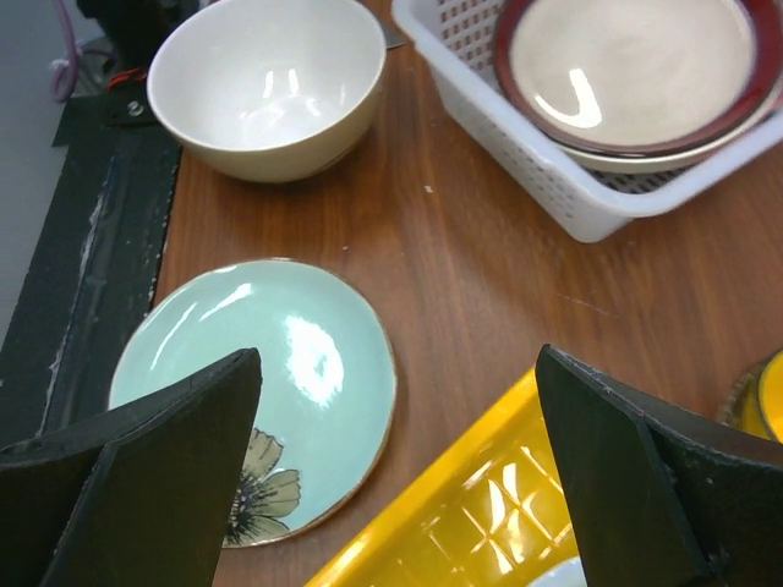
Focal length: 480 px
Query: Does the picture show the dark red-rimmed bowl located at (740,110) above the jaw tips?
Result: Yes
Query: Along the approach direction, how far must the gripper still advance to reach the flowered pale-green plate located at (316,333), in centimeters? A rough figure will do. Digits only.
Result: 12
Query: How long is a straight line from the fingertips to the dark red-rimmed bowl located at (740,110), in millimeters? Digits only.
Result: 322
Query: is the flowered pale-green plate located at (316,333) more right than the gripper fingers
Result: No
